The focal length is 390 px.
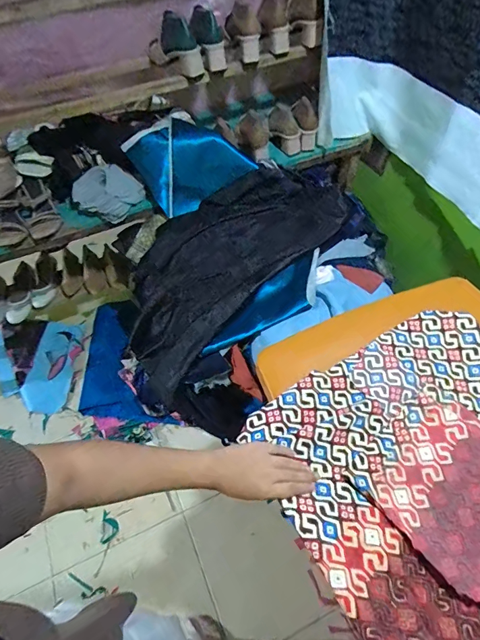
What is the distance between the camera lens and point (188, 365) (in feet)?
3.639

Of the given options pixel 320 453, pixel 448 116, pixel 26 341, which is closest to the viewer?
pixel 320 453

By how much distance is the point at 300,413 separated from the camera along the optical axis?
0.602 m

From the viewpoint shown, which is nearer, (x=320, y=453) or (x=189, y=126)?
(x=320, y=453)

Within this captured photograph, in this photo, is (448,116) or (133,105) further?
(133,105)

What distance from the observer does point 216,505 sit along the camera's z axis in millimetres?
1186

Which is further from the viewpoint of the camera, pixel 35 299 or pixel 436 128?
pixel 35 299

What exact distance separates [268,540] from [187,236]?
0.900 m

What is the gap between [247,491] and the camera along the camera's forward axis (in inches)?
19.33

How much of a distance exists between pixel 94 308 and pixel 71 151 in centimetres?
64.4

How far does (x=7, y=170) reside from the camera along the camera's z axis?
1093mm

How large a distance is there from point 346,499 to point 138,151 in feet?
3.085

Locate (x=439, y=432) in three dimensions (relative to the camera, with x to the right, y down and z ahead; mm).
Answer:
(302, 170, 593)

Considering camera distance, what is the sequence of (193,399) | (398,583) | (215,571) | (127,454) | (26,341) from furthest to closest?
(26,341) > (193,399) > (215,571) > (398,583) > (127,454)

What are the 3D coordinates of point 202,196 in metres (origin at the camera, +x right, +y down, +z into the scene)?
(-0.107, -0.353, 1.117)

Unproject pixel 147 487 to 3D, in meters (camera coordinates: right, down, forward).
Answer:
(-0.104, 0.189, 0.441)

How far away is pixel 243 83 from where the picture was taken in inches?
52.07

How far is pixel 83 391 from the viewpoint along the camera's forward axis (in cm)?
142.9

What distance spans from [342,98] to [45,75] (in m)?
0.847

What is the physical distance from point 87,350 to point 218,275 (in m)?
0.779

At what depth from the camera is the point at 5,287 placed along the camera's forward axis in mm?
1448

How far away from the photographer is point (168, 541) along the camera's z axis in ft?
3.767

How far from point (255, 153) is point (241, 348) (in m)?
0.572
